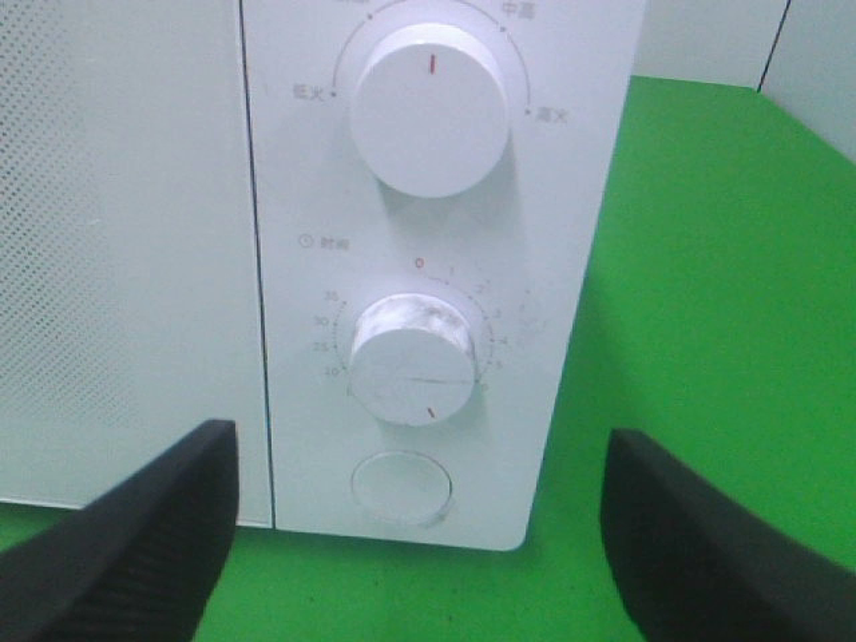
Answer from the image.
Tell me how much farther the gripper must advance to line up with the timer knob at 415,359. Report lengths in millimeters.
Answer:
Approx. 68 millimeters.
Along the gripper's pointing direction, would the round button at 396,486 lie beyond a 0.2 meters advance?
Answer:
No.
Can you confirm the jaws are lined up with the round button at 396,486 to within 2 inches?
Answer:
No.
